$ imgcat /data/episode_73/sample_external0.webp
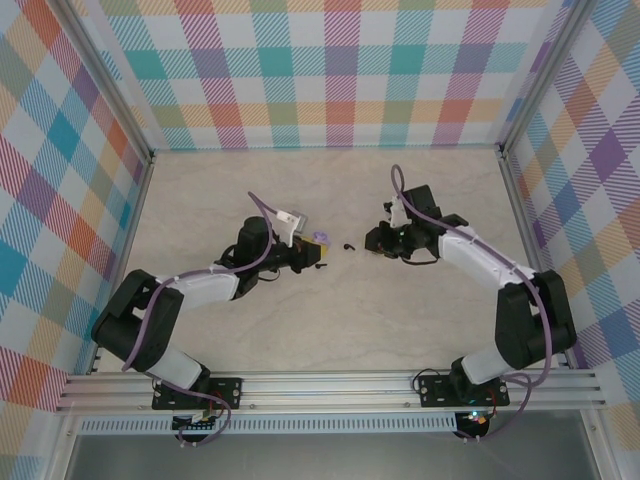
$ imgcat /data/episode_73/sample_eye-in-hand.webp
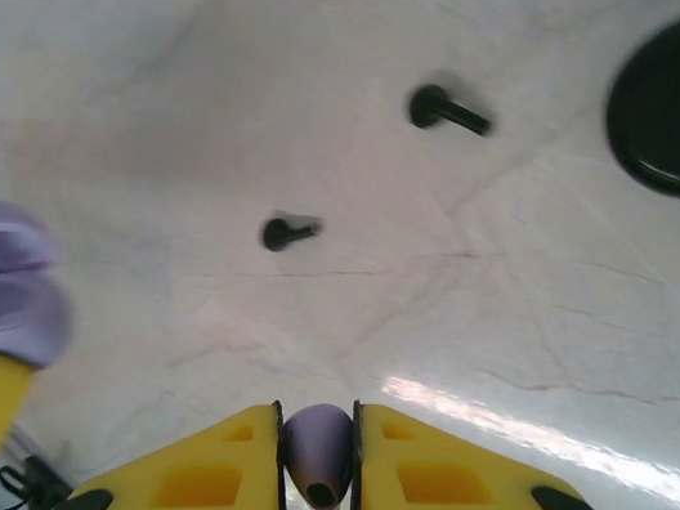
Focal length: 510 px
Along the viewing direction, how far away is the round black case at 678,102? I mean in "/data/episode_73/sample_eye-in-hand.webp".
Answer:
134 mm
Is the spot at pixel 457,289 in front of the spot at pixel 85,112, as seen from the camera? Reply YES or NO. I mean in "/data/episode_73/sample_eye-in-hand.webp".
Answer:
YES
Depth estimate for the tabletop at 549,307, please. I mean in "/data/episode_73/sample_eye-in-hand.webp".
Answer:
180 mm
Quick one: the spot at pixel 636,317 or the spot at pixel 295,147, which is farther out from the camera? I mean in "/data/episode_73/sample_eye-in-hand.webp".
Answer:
the spot at pixel 295,147
